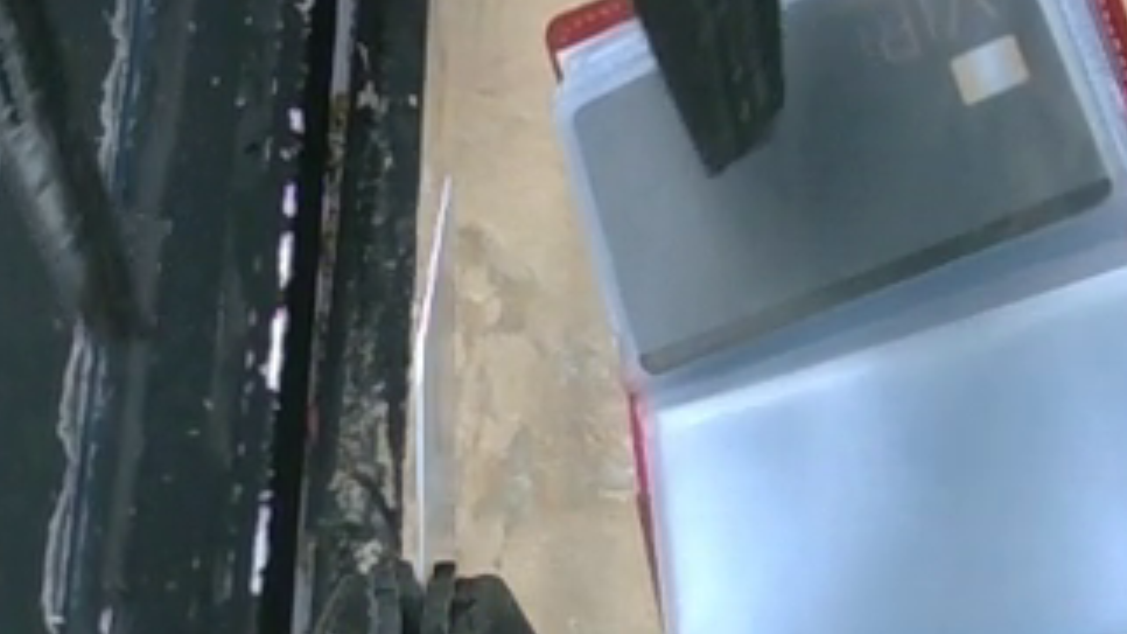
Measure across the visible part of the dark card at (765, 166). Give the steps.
True span ~ 8.4 cm
Edge pixels: (604, 231), (1059, 49)
Span in the image = sqrt((1059 - 604)**2 + (231 - 49)**2) = 490 px
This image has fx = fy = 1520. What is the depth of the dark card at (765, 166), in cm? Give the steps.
Distance from the camera = focal length * true span / span in the image = 1520 * 8.4 / 490 = 26.1 cm
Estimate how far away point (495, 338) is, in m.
0.32
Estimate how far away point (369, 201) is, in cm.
35.1
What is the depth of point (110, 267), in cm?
16.8
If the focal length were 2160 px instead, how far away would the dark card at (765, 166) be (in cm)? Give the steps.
Distance from the camera = focal length * true span / span in the image = 2160 * 8.4 / 490 = 37.0 cm
